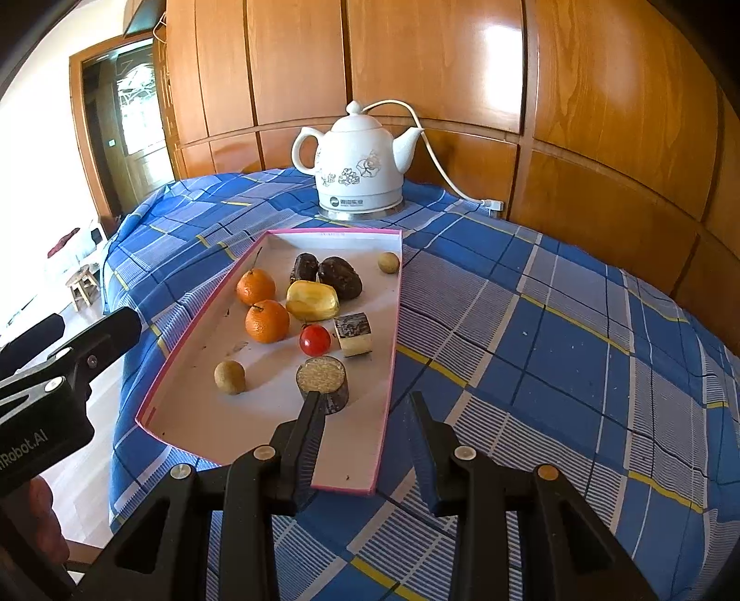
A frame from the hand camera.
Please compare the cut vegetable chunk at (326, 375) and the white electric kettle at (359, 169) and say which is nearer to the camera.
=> The cut vegetable chunk
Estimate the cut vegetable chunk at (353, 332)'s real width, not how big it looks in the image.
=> 0.025 m
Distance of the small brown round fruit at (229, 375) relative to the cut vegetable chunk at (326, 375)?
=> 0.078 m
